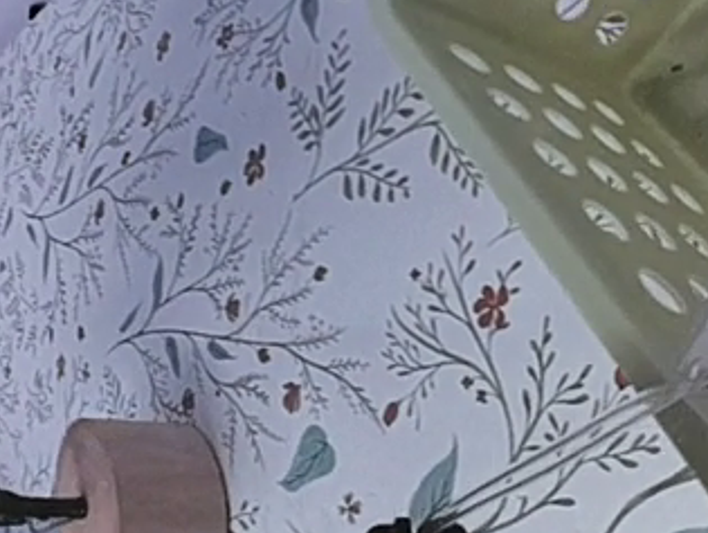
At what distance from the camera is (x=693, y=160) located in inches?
6.62

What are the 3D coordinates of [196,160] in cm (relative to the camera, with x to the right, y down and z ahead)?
(-7.6, -5.0, 36.1)

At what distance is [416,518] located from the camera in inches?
8.94

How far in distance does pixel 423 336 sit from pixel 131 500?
0.13 metres

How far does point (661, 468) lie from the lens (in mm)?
169

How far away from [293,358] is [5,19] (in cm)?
64.8

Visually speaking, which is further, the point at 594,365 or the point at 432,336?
the point at 432,336

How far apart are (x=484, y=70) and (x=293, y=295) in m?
0.16

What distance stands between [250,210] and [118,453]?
0.372ft

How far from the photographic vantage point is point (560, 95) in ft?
0.52

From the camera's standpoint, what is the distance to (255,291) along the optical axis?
30.8cm

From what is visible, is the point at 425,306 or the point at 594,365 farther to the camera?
the point at 425,306

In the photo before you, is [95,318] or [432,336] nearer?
[432,336]

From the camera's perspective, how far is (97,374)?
0.42m

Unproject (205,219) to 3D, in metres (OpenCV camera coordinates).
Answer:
(-0.068, -0.021, 0.346)

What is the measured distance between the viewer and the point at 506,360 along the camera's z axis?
8.22 inches

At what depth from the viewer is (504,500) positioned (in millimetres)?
203

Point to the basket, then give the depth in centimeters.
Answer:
(585, 77), 17.5 centimeters
